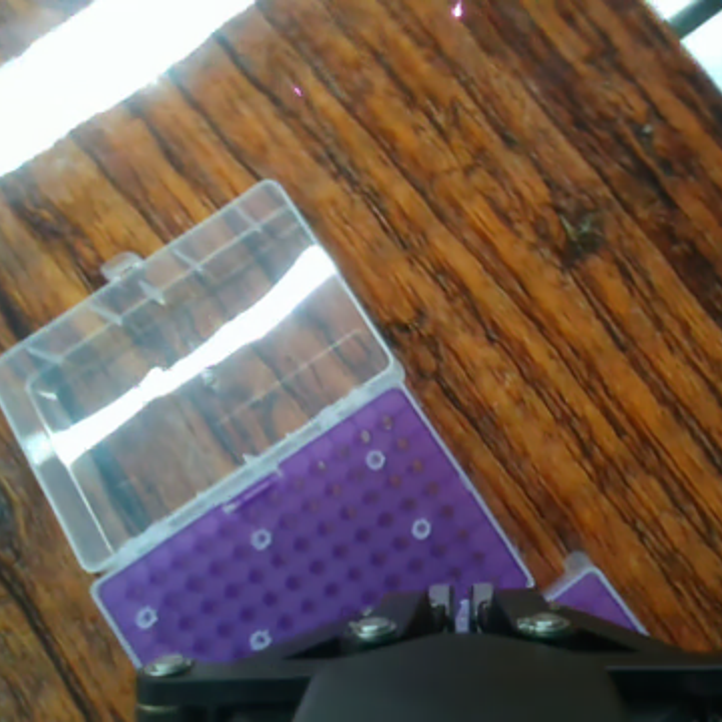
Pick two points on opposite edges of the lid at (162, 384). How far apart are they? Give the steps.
Actual size ≈ 13.1 cm
Opposite edges: (32, 467), (337, 273)
Size in pixels = √((337 - 32)² + (467 - 273)²) = 361 px
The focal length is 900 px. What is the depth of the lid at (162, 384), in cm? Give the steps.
Depth = focal length × actual size / size in pixels = 900 × 13.1 / 361 = 32.7 cm
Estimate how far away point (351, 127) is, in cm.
35.1
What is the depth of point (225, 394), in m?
0.34
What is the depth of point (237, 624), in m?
0.29
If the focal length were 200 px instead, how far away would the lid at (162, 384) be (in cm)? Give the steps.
Depth = focal length × actual size / size in pixels = 200 × 13.1 / 361 = 7.3 cm
